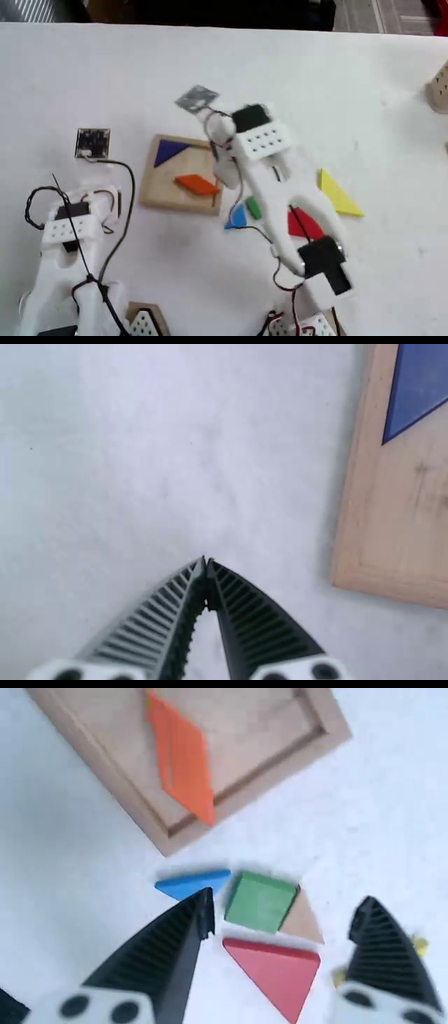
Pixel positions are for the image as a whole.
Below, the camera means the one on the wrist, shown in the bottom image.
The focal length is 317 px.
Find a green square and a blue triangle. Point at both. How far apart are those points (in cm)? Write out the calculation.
Green square: at (260, 902), depth ≈ 19.8 cm
Blue triangle: at (191, 883), depth ≈ 19.5 cm
Difference in the image plane ≈ 4.5 cm
Depth difference = 19.8 - 19.5 = 0.3 cm
Distance = sqrt(difference in the image plane^2 + depth difference^2) = sqrt(4.5^2 + 0.3^2) = 4.5 cm
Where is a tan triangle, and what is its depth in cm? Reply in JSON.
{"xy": [303, 922], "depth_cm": 21.3}
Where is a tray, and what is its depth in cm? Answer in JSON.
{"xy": [329, 723], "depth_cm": 16.3}
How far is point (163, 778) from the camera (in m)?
0.17
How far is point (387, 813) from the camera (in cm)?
18.5
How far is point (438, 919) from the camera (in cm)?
21.3
